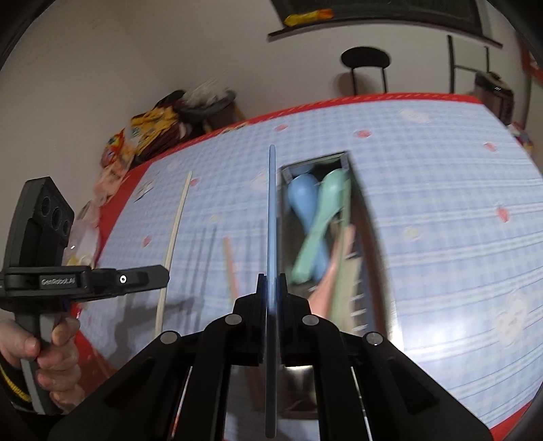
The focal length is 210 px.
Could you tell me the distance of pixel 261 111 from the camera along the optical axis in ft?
3.833

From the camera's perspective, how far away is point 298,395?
0.147 m

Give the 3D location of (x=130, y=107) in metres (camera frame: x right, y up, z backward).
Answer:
(-0.781, 0.663, -0.836)

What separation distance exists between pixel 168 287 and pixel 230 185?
0.679ft

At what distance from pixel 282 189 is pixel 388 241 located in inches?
5.50

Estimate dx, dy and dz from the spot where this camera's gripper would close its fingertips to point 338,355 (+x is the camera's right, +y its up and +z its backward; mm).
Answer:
(22, -7, 71)

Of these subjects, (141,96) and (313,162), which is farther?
(141,96)

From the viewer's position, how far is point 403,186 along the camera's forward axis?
0.234 meters

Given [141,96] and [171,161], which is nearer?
[171,161]

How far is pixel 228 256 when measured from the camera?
27.8 cm

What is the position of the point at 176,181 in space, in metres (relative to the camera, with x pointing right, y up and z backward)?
(-0.231, 0.109, -0.471)

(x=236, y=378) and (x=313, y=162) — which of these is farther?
(x=313, y=162)

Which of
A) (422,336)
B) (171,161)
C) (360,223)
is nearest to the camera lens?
(422,336)

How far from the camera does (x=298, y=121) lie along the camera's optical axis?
0.416 metres

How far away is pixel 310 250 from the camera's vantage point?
20.8cm

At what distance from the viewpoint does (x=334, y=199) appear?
0.243 meters

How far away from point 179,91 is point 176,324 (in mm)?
1274

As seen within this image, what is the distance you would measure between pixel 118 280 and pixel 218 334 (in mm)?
108

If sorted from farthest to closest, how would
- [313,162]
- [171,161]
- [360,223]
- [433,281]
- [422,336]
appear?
1. [171,161]
2. [313,162]
3. [360,223]
4. [433,281]
5. [422,336]

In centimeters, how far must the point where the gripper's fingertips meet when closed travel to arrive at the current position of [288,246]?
9.8

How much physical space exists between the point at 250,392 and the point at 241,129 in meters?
0.540

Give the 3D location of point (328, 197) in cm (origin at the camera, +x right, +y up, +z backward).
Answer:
(7.1, 3.5, -24.8)

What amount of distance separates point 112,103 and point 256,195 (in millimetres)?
1080

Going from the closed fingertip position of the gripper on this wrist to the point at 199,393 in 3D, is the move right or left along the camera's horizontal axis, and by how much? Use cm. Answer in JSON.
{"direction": "left", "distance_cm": 2.1}

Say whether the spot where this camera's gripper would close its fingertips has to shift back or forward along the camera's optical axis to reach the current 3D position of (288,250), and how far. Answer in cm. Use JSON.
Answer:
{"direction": "forward", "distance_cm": 9.2}

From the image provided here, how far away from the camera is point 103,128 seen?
2.288 ft

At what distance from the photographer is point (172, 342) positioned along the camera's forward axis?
6.2cm
